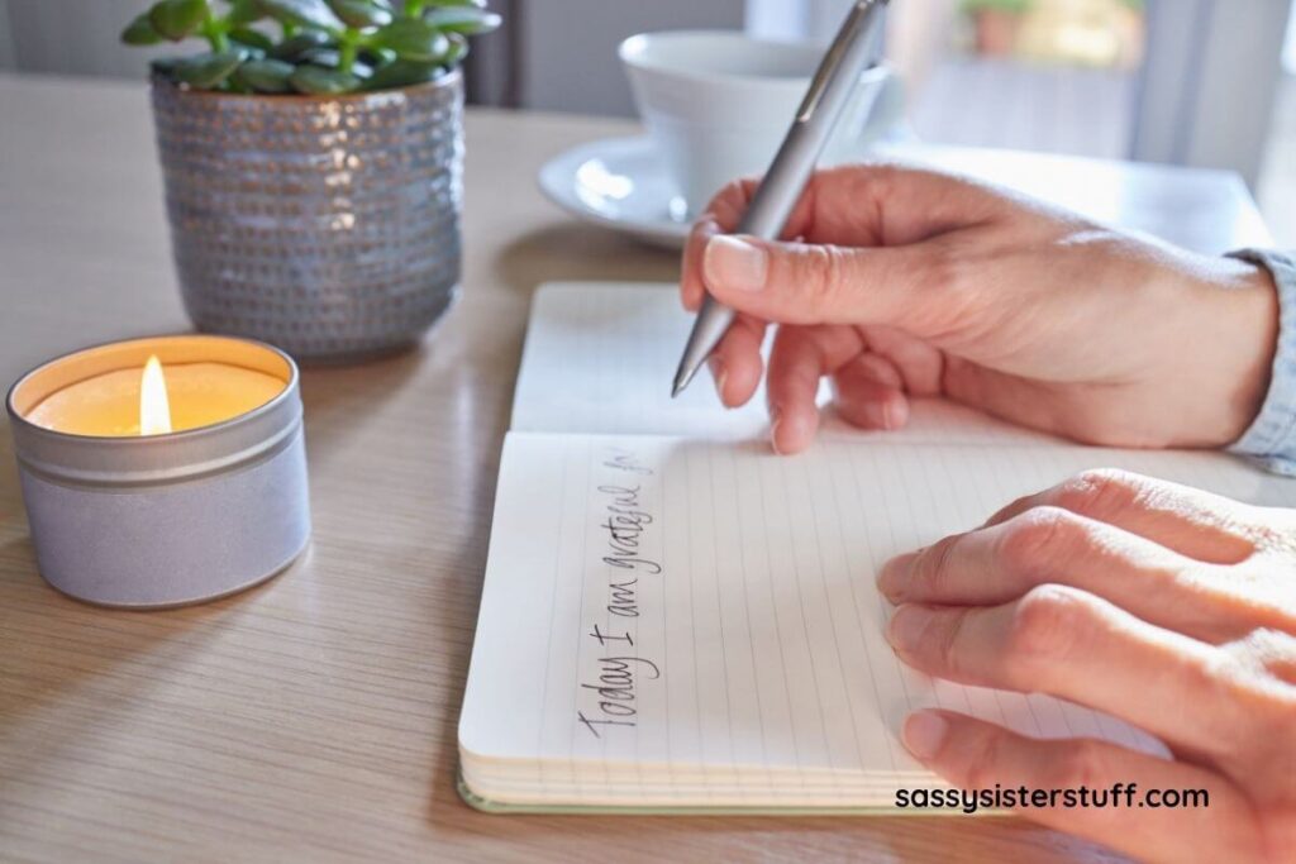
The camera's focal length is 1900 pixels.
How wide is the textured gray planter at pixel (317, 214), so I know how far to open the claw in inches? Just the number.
3.3
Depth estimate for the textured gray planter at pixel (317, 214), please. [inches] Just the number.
21.2
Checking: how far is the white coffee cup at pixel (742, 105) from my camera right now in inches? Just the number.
24.9
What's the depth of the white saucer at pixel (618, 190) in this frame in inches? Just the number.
28.0
